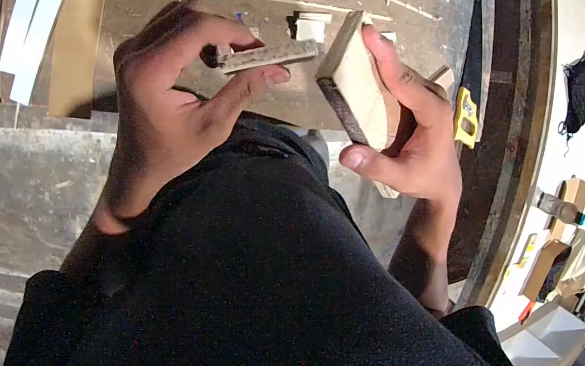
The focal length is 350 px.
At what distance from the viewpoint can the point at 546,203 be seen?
45.88 inches

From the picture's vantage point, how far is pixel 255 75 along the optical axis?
8.00 inches

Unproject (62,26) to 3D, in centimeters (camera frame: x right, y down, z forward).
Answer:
(-40.3, -26.3, 46.2)

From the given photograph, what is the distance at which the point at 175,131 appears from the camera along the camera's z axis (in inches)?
7.68

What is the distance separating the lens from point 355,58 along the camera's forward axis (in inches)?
8.14

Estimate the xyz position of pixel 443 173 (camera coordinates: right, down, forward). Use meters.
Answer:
(0.125, -0.004, 0.265)

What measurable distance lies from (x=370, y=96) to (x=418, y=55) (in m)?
0.574

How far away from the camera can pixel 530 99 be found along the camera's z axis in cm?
107.4

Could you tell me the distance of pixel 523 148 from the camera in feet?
3.646

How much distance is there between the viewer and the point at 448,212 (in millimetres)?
300

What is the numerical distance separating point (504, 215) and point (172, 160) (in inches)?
53.87

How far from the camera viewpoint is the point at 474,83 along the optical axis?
30.93 inches

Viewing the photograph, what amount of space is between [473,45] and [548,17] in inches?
22.47

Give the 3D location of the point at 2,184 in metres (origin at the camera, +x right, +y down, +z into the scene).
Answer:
(-1.130, 0.063, 1.012)

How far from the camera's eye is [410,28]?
26.92 inches
